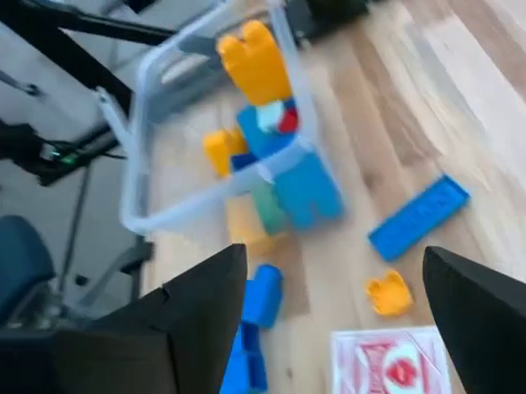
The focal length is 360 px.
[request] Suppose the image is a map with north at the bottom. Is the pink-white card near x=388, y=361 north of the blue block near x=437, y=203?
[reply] yes
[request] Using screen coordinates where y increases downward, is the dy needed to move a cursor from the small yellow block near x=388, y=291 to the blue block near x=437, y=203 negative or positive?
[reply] negative
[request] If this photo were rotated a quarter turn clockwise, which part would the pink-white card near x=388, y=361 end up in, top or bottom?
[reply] bottom
